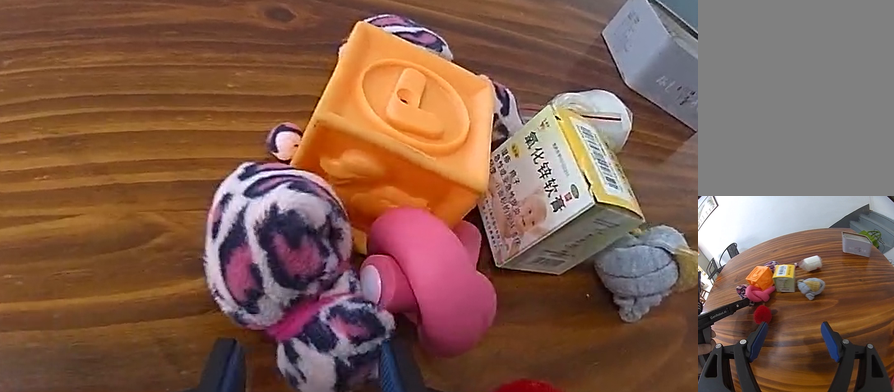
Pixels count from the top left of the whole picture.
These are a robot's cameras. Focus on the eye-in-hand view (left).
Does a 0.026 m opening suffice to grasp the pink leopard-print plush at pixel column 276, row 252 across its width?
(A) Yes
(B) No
(B)
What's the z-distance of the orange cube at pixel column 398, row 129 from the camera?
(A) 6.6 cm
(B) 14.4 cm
(B)
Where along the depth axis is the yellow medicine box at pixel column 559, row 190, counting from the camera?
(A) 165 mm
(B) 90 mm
(A)
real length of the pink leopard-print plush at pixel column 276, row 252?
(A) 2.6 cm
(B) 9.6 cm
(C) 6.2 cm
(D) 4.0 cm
(C)
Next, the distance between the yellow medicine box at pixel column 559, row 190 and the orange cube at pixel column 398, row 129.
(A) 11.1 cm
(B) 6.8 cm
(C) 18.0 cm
(B)
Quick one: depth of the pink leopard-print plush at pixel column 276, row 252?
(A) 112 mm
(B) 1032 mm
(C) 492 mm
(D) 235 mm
(A)
